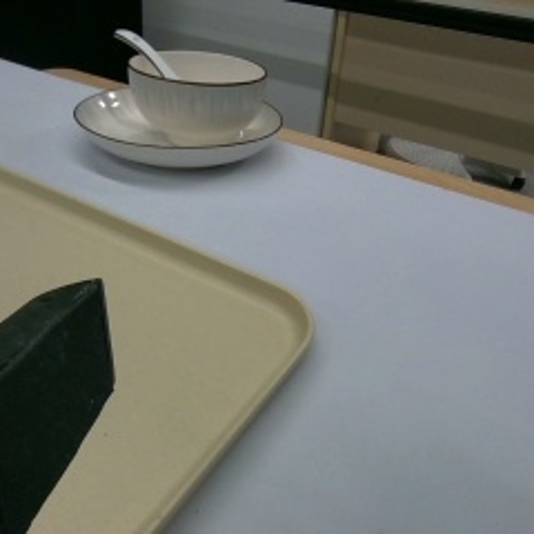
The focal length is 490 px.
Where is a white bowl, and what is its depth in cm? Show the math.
Position in the image: (201, 105)
Endpoints: (134, 97), (263, 97)
Apparent span = 263 - 134 = 129 px
Actual span: about 10.3 cm
Distance from the camera = focal length * actual span / apparent span = 490 * 10.3 / 129 = 39.1 cm
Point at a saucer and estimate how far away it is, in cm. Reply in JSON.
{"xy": [110, 116], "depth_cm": 44.6}
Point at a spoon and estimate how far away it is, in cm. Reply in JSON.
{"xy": [125, 36], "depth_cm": 42.2}
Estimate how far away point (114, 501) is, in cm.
16.6
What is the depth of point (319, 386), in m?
0.220
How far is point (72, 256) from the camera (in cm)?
27.8
